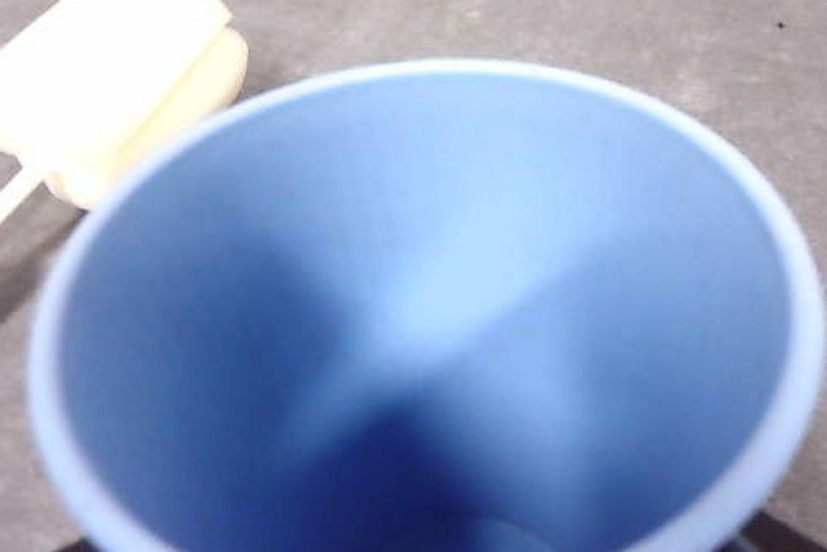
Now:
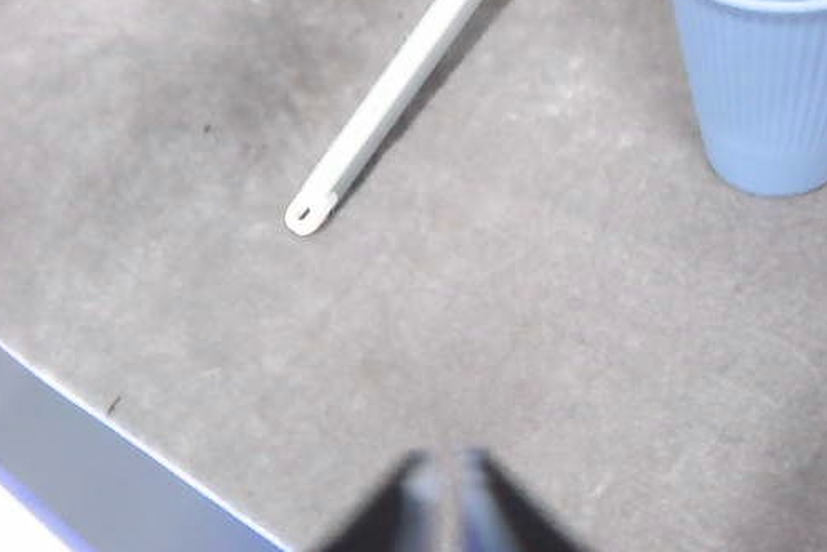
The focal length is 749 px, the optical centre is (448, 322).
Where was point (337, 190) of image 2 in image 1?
out of view
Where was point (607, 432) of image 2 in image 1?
out of view
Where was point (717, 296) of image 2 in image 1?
out of view
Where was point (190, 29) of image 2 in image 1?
out of view
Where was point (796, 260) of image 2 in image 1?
out of view
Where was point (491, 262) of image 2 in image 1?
out of view
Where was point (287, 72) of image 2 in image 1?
out of view
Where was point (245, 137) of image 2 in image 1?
out of view
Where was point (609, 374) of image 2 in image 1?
out of view
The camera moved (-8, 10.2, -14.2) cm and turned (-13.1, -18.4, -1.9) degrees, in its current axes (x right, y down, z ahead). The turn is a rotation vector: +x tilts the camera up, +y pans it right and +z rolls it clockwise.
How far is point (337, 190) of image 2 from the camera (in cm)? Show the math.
In image 1: out of view, so can't triangulate
Estimated depth ≈ 36.4 cm
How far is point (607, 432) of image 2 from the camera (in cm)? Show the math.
In image 1: out of view, so can't triangulate
Estimated depth ≈ 27.7 cm
